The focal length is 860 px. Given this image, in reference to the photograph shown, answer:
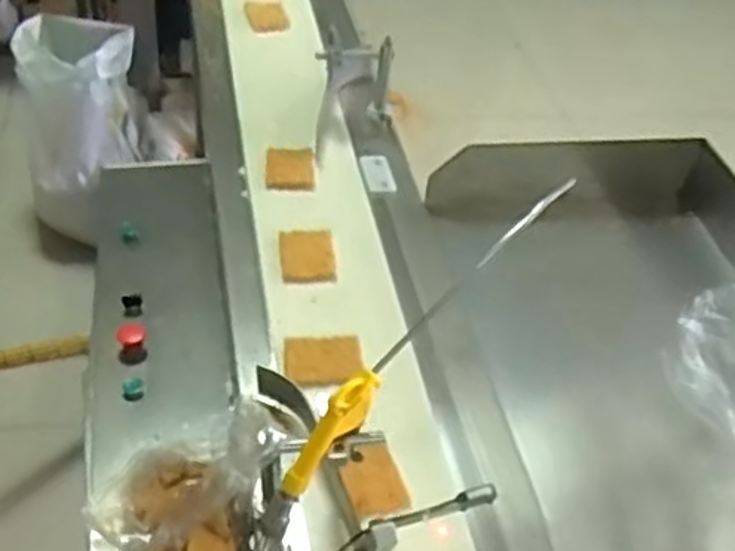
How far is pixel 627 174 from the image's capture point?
127.0 centimetres

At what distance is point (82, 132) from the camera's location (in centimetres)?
188.9

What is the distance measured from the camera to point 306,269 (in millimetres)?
1074

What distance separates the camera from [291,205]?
1.17 m

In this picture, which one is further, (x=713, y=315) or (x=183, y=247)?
(x=183, y=247)

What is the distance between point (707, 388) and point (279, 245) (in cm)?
53.3

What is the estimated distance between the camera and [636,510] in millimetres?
890

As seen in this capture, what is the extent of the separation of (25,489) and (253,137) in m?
0.81

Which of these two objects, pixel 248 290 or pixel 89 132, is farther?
pixel 89 132

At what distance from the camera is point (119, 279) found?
122.4cm

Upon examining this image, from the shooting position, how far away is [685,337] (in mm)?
959

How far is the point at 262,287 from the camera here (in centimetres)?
105.7

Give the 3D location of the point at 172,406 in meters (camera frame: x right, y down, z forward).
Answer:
(-0.243, 0.163, 1.049)

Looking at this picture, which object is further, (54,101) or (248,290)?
(54,101)

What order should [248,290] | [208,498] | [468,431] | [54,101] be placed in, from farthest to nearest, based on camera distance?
1. [54,101]
2. [248,290]
3. [468,431]
4. [208,498]

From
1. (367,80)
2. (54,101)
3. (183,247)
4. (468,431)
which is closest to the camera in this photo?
(468,431)

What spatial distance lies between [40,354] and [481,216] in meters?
0.83

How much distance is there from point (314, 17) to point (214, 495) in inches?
42.72

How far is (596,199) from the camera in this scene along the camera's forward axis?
1.29m

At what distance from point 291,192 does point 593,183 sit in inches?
17.25

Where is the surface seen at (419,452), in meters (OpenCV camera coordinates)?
(0.053, 0.181, 0.865)

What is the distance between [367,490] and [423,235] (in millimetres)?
438

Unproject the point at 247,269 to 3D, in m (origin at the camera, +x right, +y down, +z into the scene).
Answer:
(-0.152, -0.006, 1.088)
